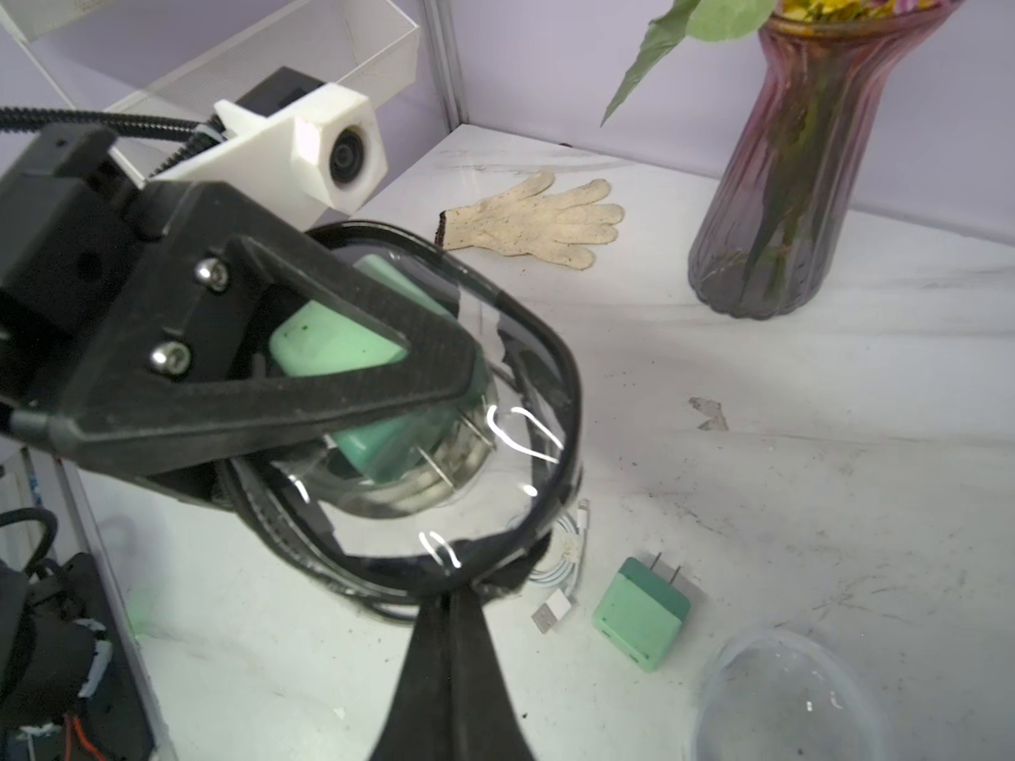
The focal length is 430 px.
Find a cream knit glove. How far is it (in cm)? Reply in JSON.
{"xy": [517, 223], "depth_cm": 52.2}
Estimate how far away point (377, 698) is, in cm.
28.7
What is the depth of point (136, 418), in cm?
8.1
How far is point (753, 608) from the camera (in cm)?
26.7
